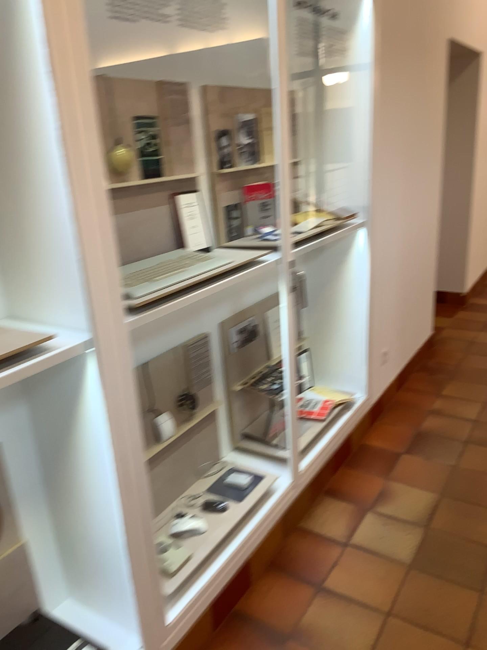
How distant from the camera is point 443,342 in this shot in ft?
13.6

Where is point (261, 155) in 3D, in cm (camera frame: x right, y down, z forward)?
(8, -68, 227)

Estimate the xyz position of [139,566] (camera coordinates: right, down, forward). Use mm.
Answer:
(-286, 691, 1505)

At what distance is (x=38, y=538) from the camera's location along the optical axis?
1635 millimetres

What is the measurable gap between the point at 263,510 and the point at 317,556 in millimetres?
268

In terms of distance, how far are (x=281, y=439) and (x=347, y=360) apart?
69 cm

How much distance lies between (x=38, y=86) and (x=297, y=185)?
173cm

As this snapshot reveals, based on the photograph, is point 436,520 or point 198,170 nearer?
point 198,170

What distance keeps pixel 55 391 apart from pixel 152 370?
22.3 inches

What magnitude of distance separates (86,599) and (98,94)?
5.15 ft

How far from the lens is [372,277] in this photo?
2.99 m

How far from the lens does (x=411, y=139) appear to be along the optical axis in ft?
9.80

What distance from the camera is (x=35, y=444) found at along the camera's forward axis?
1.57m

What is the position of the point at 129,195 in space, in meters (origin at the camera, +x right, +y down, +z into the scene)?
(-0.36, -0.39, 1.72)

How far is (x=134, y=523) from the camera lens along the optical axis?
146 cm

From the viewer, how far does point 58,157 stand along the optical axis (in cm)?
114

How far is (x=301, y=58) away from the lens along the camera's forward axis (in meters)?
2.57

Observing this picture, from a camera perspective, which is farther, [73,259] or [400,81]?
[400,81]

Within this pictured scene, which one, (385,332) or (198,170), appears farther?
(385,332)

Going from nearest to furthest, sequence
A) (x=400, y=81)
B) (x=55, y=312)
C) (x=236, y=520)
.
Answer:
(x=55, y=312)
(x=236, y=520)
(x=400, y=81)

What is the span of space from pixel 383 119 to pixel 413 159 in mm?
282

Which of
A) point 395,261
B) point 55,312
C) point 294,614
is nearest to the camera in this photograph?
point 55,312

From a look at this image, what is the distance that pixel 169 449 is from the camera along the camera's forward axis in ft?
7.00
